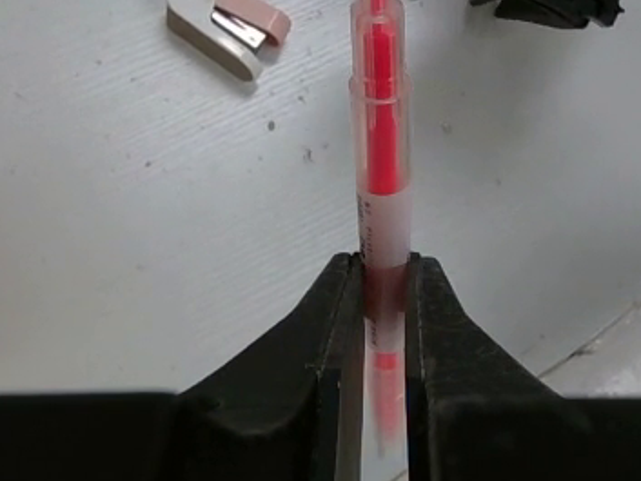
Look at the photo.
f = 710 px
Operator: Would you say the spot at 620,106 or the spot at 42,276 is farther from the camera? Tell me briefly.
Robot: That would be the spot at 620,106.
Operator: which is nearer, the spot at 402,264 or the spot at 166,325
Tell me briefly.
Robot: It's the spot at 402,264.
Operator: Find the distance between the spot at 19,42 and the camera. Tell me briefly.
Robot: Approximately 39.3cm.
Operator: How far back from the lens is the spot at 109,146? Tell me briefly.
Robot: It's about 39.4cm away.
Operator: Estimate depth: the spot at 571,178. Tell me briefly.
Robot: Close to 44.4cm.
